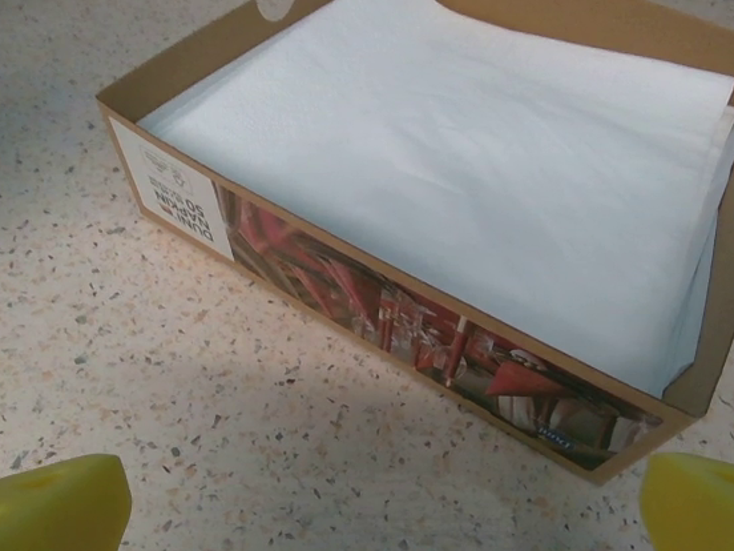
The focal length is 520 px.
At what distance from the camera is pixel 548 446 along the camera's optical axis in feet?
0.543

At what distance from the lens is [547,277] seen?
19.0 cm

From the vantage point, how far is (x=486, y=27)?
291 mm

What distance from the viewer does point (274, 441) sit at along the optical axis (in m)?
0.170

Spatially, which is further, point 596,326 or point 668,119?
point 668,119

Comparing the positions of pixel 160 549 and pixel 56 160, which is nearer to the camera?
pixel 160 549

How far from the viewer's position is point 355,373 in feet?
0.613

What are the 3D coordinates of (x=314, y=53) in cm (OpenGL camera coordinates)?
(-2.5, 10.8, -25.5)

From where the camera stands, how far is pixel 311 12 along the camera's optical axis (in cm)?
26.4

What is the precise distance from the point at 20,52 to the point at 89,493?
0.303m

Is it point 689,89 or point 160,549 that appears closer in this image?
point 160,549

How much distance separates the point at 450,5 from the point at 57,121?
22.1 centimetres

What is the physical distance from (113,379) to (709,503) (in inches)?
6.84

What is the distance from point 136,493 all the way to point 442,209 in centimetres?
14.7

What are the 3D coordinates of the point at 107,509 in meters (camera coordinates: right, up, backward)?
(-0.044, -0.040, -0.087)

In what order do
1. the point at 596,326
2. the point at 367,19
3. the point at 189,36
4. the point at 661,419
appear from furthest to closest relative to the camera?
the point at 367,19, the point at 189,36, the point at 596,326, the point at 661,419

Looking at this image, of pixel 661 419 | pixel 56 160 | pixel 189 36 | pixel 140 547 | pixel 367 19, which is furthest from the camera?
pixel 367 19

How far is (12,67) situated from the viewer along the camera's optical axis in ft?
0.934

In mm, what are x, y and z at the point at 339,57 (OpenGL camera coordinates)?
(-13, 107, -259)

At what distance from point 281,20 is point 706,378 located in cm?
22.7

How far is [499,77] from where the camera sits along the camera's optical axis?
0.266m

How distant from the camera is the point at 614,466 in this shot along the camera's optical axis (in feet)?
0.499

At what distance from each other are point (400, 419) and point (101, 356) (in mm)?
108
